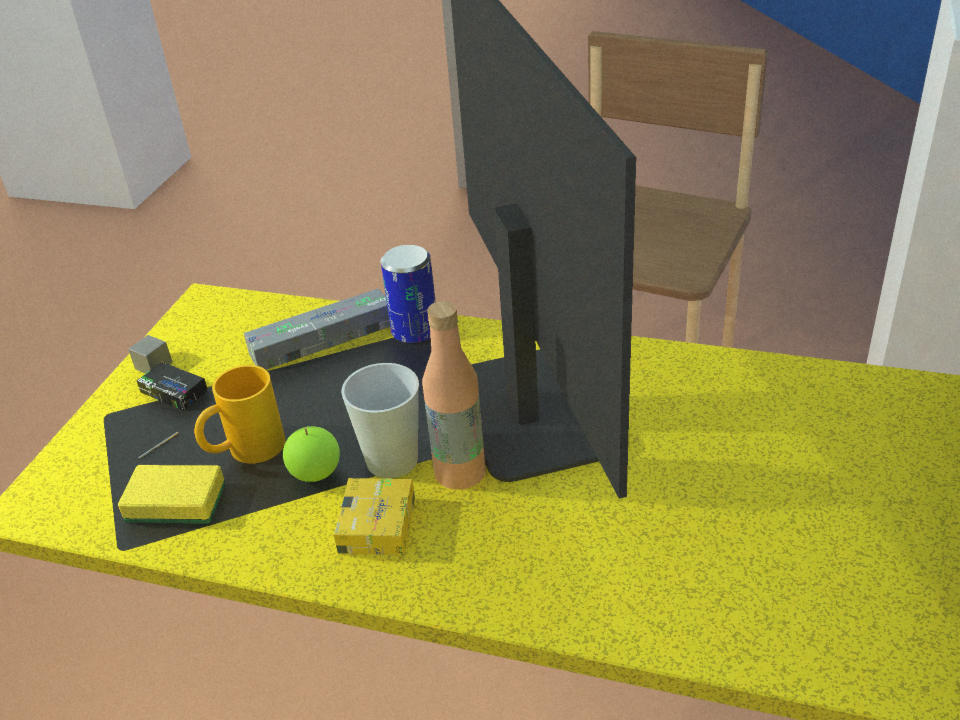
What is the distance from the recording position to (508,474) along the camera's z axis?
1.173 meters

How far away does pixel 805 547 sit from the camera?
3.519 ft

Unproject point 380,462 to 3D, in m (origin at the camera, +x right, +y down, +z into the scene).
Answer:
(-0.114, 0.118, 1.177)

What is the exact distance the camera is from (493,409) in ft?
4.151

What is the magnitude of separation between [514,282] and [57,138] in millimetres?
2975

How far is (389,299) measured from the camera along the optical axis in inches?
53.77

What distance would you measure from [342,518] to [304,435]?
12.0 cm

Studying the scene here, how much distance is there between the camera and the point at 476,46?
3.782 feet

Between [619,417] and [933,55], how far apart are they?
1.369 metres

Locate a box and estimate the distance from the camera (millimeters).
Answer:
(375,516), 1108 millimeters

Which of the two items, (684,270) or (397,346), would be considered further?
(684,270)

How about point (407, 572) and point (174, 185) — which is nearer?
point (407, 572)

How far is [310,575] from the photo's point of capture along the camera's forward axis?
3.571 ft

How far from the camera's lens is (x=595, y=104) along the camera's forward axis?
2.518 meters

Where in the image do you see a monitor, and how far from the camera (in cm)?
(547, 253), 103.8 cm

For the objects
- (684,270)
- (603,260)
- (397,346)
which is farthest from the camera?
(684,270)

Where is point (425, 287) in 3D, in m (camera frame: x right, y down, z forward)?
(-0.072, -0.095, 1.351)

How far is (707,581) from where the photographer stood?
1.046 meters

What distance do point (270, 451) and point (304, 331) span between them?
20.8 centimetres
